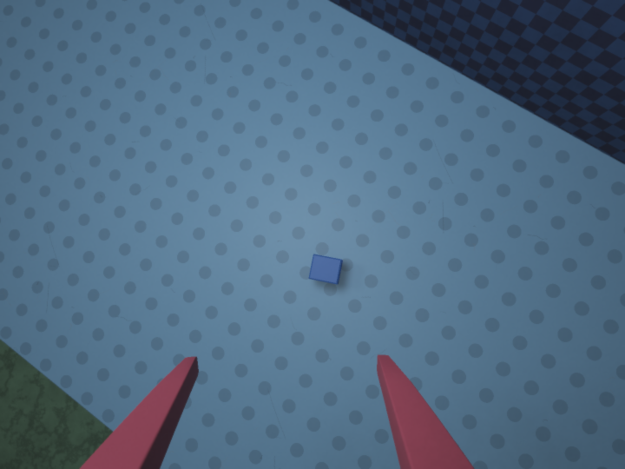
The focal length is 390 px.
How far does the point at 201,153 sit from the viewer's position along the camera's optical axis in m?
0.502

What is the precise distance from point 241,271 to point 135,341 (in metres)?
0.159

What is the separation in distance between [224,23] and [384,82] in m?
0.228

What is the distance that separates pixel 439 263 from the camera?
0.458 meters

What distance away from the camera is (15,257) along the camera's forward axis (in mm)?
513

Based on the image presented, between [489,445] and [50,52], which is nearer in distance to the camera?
[489,445]

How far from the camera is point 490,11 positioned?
2.156 ft

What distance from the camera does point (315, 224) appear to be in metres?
0.478

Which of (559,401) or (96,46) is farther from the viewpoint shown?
(96,46)

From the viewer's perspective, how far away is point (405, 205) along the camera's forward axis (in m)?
0.469

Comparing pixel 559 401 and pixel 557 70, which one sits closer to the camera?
pixel 559 401

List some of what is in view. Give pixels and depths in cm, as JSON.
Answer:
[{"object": "block", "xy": [325, 269], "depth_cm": 42.9}]

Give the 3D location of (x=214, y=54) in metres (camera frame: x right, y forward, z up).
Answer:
(-0.129, 0.515, 0.238)

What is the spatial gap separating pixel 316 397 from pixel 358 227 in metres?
0.205

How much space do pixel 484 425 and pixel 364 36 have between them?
48.6 cm

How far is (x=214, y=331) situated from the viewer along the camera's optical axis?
0.476 meters

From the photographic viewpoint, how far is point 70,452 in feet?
4.512

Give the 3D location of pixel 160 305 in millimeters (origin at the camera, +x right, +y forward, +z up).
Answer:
(-190, 486, -88)
